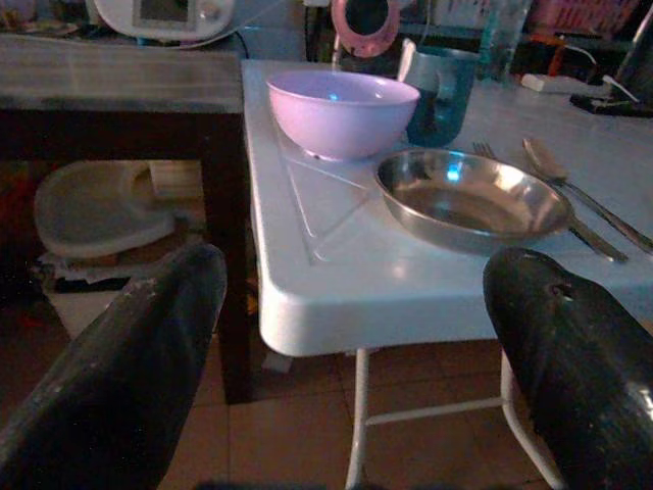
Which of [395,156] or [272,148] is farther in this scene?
[272,148]

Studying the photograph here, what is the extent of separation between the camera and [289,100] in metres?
0.355

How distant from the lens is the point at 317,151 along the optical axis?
0.374 metres

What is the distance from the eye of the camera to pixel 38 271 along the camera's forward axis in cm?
109.9

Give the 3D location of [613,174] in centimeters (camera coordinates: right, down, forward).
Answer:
(30.8, -7.5, 45.2)

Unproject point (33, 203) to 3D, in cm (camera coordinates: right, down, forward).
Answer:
(-71.8, -9.6, 100.2)

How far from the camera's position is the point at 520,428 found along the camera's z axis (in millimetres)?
836

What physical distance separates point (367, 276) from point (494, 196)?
0.153 meters

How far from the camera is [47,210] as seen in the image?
3.179 ft

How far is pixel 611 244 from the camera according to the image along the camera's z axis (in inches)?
12.27

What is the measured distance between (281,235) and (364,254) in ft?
0.197

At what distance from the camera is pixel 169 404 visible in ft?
0.227

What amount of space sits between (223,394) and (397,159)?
816 millimetres

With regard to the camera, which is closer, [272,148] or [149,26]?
[272,148]

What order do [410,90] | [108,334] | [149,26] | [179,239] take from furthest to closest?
[179,239]
[149,26]
[410,90]
[108,334]

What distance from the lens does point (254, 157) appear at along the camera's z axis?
0.404 metres

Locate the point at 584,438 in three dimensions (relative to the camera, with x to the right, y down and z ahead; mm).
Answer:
(40, 30, 65)

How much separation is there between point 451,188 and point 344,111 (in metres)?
0.110

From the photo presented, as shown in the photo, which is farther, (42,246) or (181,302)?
(42,246)

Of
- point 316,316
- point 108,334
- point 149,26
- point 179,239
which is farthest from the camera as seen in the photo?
point 179,239

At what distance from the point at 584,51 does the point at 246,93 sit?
2.371 ft

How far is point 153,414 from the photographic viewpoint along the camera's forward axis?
0.065 meters

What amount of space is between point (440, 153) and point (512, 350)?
287 millimetres
